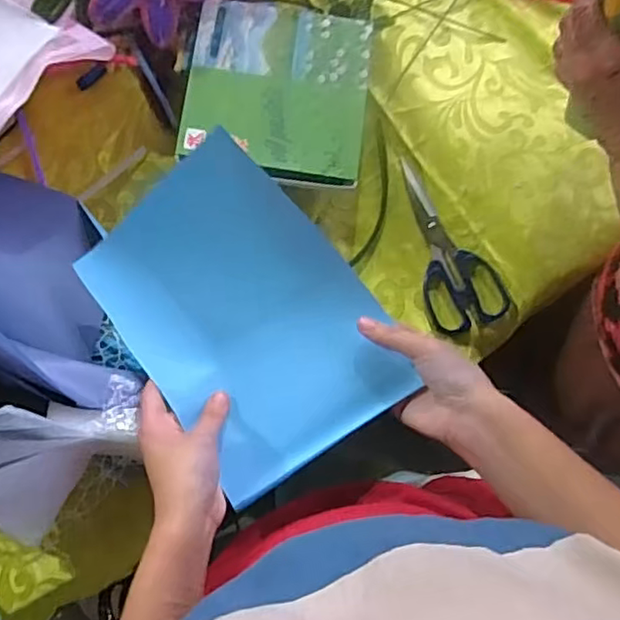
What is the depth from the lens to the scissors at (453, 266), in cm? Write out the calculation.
Opposite edges: (401, 161), (493, 326)
Real span across the view: about 18.6 cm
Span in pixels = sqrt((493 - 401)^2 + (326 - 161)^2) = 189 px
Focal length: about 610 px
Depth = focal length * real span / span in pixels = 610 * 18.6 / 189 = 60.0 cm
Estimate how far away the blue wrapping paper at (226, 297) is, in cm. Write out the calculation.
Opposite edges: (160, 178), (339, 442)
Real span across the view: about 25.1 cm
Span in pixels = sqrt((339 - 160)^2 + (442 - 178)^2) = 319 px
Depth = focal length * real span / span in pixels = 610 * 25.1 / 319 = 48.0 cm
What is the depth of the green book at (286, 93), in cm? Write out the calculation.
Opposite edges: (188, 74), (366, 107)
Real span across the view: about 17.3 cm
Span in pixels = sqrt((366 - 188)^2 + (107 - 74)^2) = 181 px
Depth = focal length * real span / span in pixels = 610 * 17.3 / 181 = 58.3 cm
